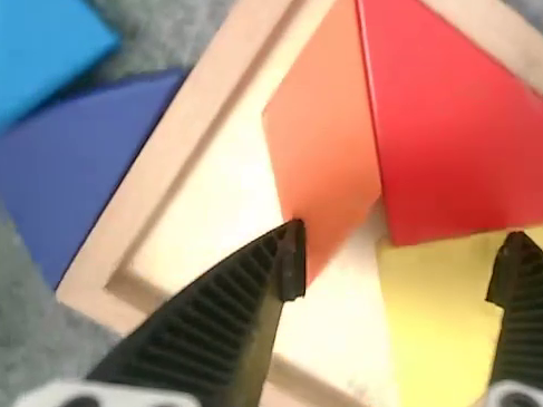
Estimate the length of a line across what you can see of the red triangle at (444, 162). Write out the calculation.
Physical span ≈ 4.9 cm
Edges: (391, 231), (512, 75)
Span in the image = √((512 - 391)² + (231 - 75)²) = 197 px
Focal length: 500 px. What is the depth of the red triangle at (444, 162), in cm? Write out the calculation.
Distance from the camera = focal length × physical span / span in the image = 500 × 4.9 / 197 = 12.4 cm
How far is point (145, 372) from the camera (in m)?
0.080
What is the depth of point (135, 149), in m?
0.124
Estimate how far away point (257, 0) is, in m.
0.114
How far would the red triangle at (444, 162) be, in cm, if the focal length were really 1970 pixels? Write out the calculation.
Distance from the camera = focal length × physical span / span in the image = 1970 × 4.9 / 197 = 49.0 cm
